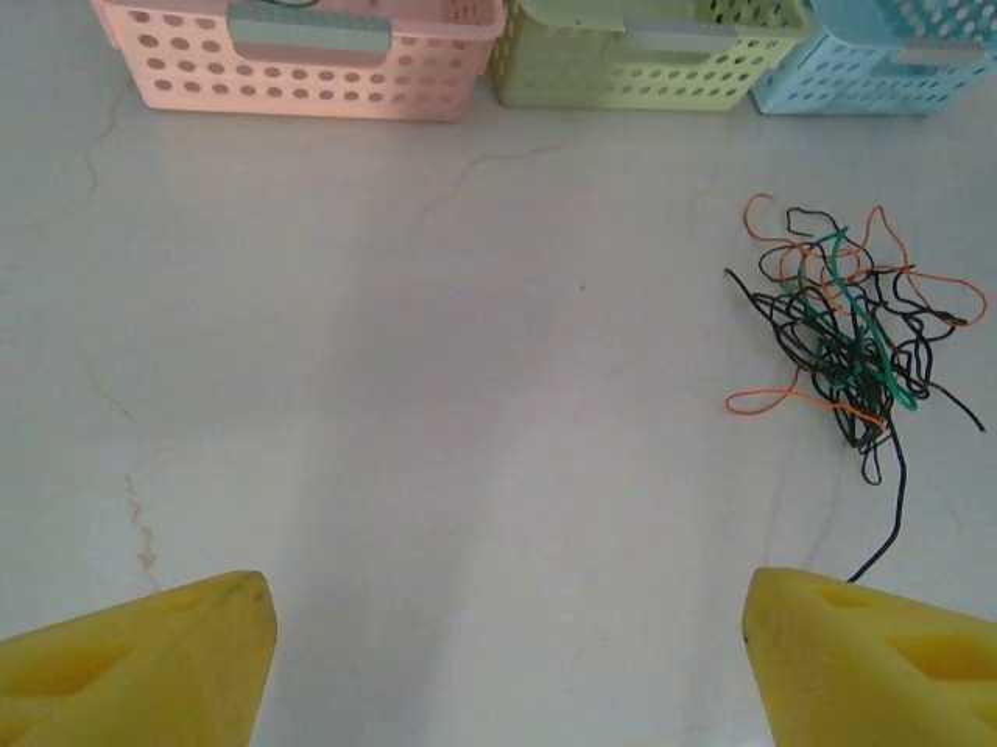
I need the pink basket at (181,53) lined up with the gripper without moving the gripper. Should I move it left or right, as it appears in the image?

right

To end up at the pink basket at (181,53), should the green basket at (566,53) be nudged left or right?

left

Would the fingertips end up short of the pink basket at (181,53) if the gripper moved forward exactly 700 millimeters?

no

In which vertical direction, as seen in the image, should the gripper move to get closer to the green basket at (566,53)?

up

